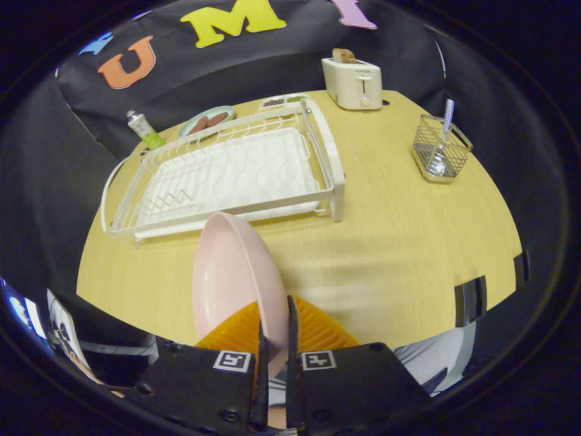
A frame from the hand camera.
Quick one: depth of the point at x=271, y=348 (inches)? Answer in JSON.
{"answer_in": 3.2}

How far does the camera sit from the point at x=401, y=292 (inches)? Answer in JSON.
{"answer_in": 7.8}

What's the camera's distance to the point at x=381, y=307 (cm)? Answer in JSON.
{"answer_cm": 19.2}

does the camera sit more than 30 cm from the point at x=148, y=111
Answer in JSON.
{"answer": true}

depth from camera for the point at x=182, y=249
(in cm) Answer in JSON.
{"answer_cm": 29.4}

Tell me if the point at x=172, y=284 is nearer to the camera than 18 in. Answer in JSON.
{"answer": true}

